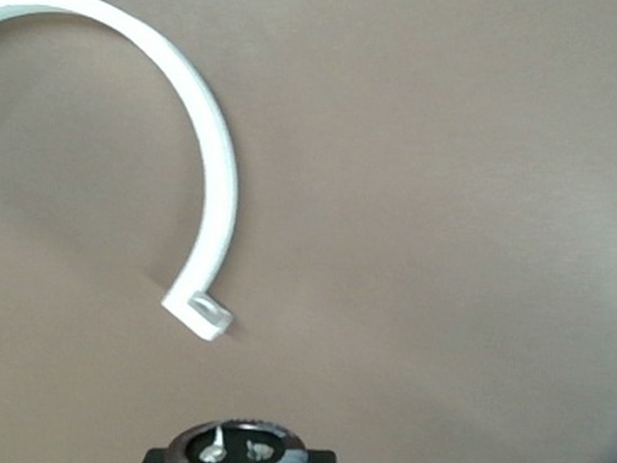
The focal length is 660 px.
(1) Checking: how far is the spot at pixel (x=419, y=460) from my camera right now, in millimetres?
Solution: 318
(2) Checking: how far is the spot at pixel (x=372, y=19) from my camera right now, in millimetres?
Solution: 279
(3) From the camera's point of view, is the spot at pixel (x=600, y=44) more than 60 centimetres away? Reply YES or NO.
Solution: NO
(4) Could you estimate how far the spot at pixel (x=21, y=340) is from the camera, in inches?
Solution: 12.4
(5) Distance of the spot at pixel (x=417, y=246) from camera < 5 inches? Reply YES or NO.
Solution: NO
